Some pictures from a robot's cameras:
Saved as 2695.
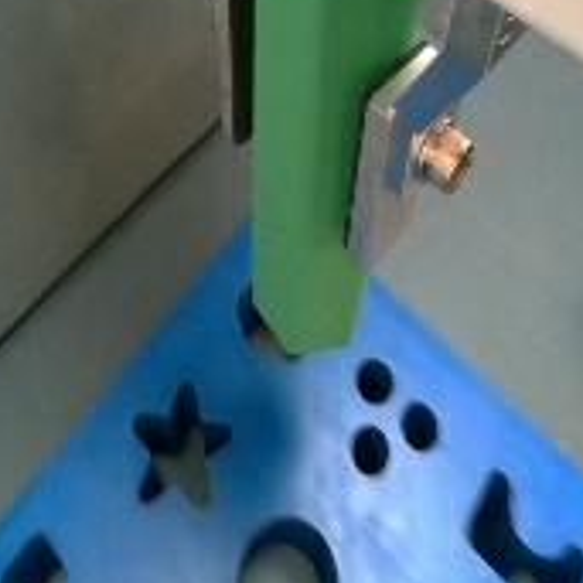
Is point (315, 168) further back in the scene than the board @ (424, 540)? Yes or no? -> no
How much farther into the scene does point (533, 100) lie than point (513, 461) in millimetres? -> 164 mm
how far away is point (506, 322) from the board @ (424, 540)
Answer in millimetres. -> 146 mm
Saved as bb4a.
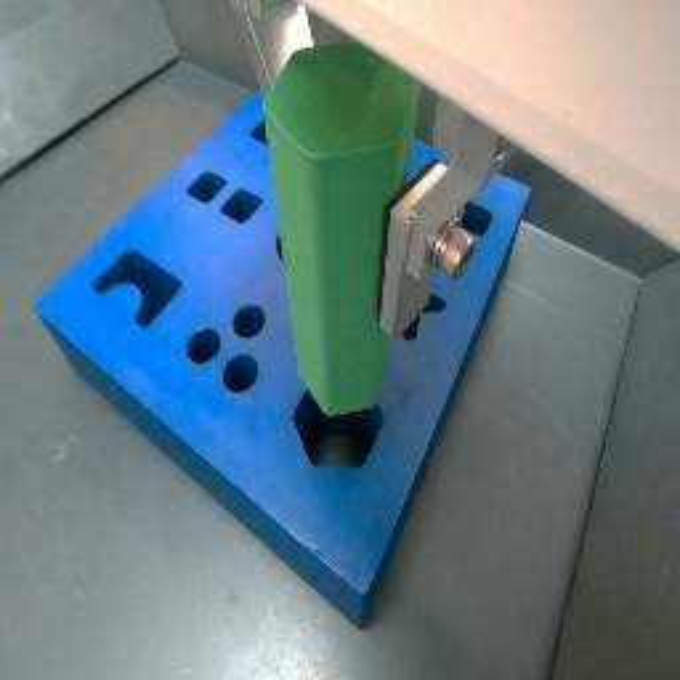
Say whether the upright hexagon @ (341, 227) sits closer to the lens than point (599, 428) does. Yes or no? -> yes
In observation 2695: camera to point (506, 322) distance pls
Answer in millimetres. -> 340 mm
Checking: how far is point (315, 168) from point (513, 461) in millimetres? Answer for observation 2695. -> 179 mm
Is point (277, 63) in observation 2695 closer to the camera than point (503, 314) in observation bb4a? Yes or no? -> yes
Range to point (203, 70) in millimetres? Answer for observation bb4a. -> 481 mm
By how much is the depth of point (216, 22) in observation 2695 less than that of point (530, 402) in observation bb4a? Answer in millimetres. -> 127 mm
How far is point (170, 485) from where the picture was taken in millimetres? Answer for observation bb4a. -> 241 mm
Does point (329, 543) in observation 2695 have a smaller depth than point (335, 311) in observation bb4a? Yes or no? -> no
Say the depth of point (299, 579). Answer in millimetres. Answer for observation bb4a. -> 214 mm
